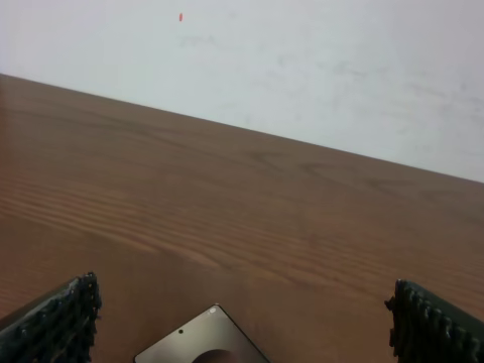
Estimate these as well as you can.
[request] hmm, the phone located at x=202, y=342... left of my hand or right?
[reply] In this image, the phone located at x=202, y=342 sits on the gripper's left.
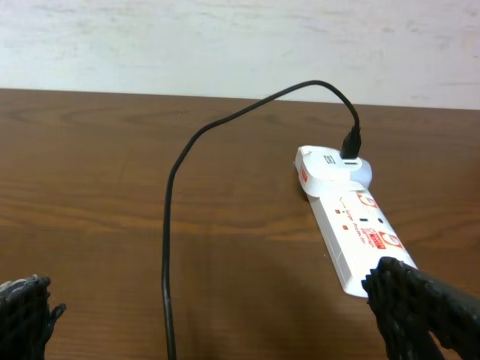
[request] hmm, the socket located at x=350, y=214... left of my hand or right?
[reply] In this image, the socket located at x=350, y=214 sits on the gripper's right.
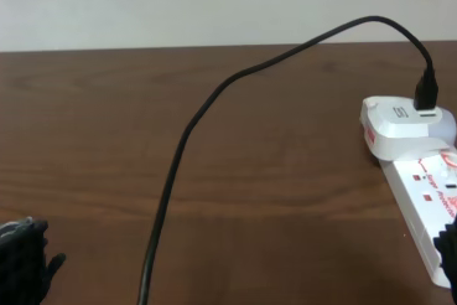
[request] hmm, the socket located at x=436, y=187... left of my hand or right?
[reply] In this image, the socket located at x=436, y=187 sits on the gripper's right.
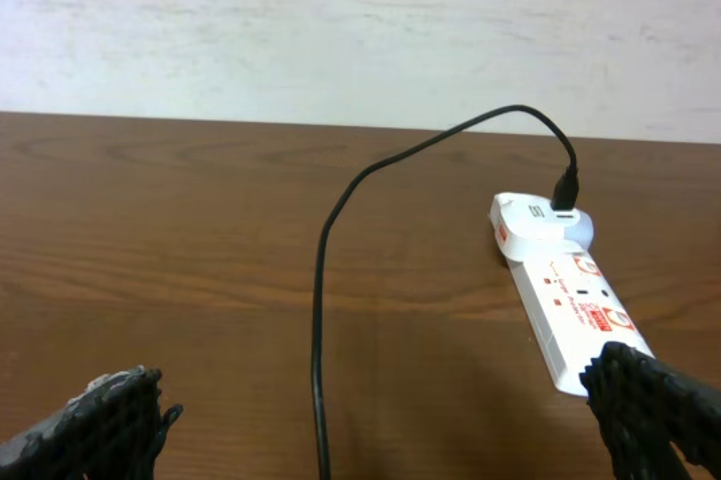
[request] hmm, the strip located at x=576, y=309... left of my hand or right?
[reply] In this image, the strip located at x=576, y=309 sits on the gripper's right.
